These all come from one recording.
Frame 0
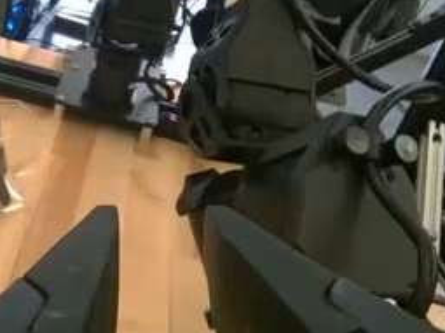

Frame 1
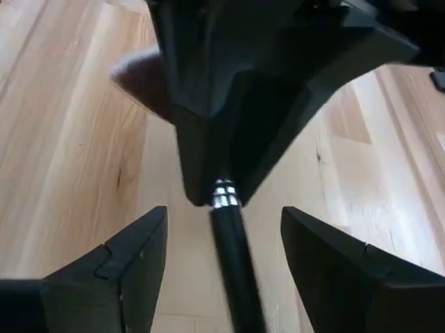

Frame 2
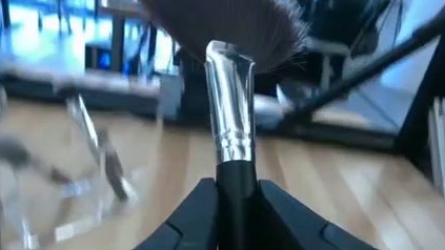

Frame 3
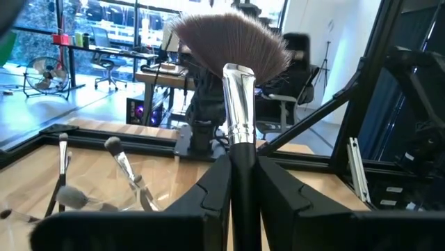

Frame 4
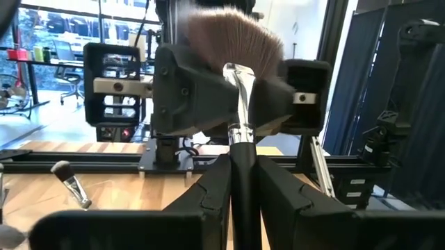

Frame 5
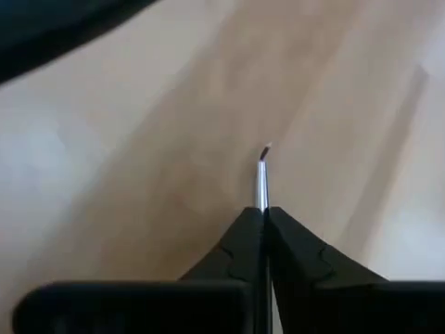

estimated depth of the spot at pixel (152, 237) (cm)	9
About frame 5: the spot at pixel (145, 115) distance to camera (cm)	10
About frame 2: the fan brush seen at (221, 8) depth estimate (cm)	12
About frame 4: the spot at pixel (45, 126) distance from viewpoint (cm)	289
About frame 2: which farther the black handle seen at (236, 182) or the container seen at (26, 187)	container
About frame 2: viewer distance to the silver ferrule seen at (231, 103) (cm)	11
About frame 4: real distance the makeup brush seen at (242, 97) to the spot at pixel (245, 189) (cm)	5
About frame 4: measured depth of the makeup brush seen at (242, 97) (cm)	11
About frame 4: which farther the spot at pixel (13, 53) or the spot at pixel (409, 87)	spot at pixel (13, 53)
